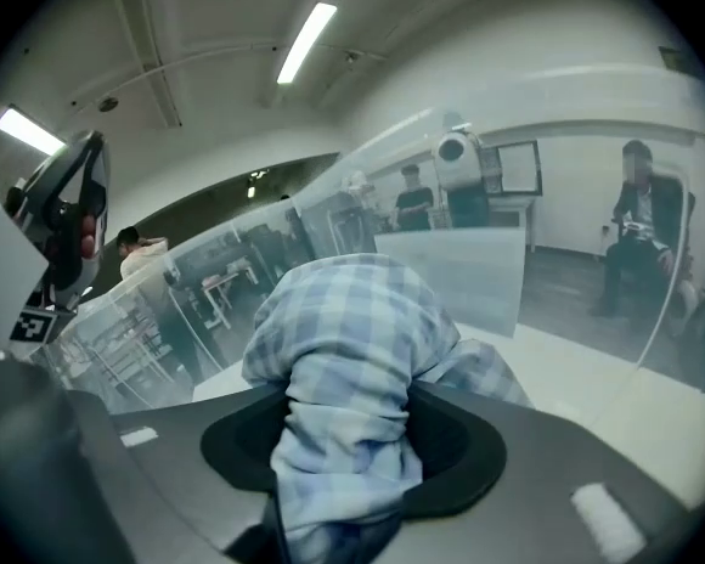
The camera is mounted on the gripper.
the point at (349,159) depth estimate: 0.19 m.
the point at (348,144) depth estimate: 3.26 m.
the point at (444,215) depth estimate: 0.14 m.
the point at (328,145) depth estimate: 3.19 m.
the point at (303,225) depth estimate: 0.36 m.
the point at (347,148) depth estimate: 3.37 m.
